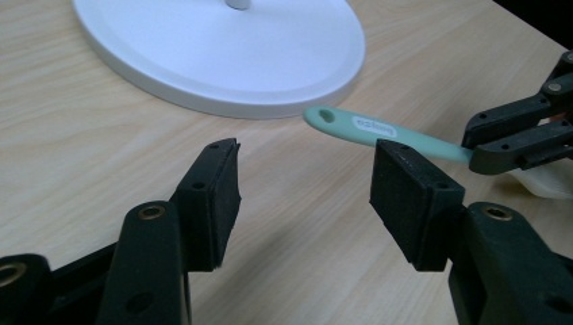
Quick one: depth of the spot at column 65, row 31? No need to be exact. 17 cm.
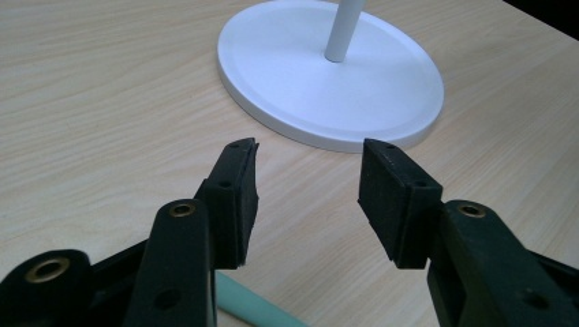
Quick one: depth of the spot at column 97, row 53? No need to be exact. 24 cm.
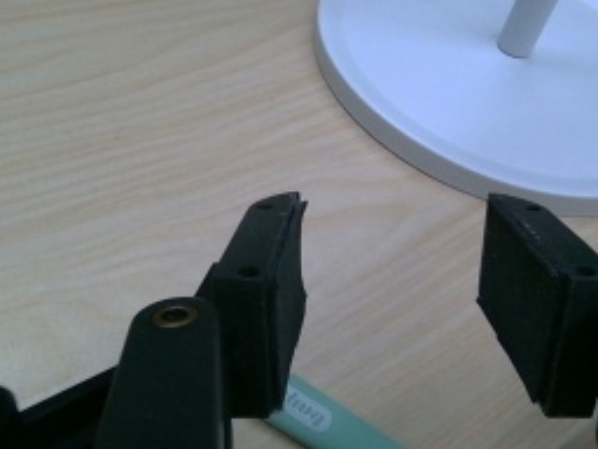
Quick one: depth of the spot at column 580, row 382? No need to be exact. 8 cm.
